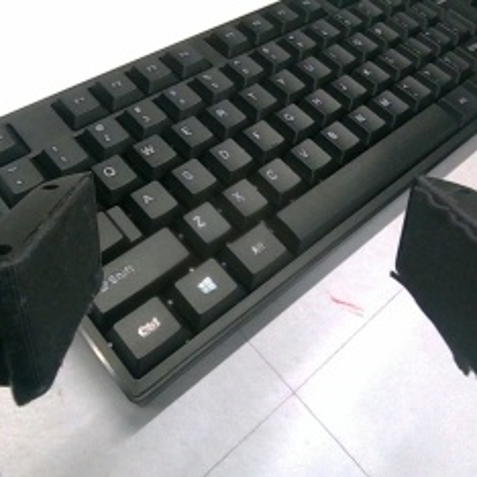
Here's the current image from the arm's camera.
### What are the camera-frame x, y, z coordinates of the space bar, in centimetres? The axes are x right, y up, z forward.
3.4, 0.9, 16.7

